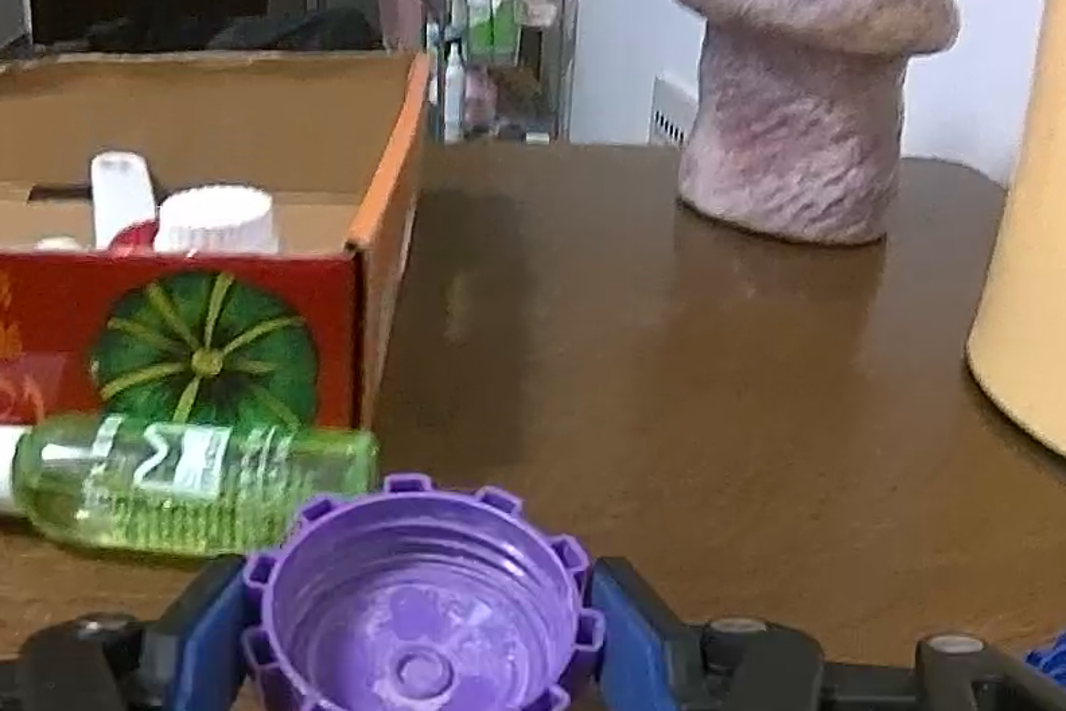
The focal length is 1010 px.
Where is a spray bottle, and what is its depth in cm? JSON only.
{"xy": [152, 482], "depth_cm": 22.4}
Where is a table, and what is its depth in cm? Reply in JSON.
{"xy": [691, 395], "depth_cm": 31.6}
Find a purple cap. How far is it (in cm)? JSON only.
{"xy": [421, 630], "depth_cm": 14.4}
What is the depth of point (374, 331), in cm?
27.4
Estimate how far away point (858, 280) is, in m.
0.402
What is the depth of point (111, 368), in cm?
24.6
